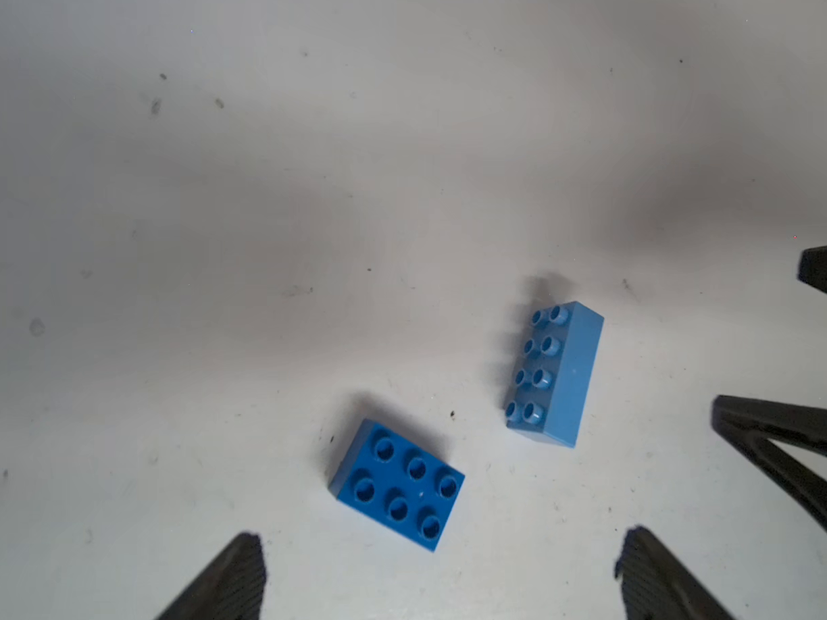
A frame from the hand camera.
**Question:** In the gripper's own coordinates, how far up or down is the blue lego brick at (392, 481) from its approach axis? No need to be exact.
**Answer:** 6 cm down

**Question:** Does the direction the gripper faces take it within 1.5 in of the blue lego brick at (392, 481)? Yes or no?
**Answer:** No

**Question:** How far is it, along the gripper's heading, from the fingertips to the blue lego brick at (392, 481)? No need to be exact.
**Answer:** 7 cm

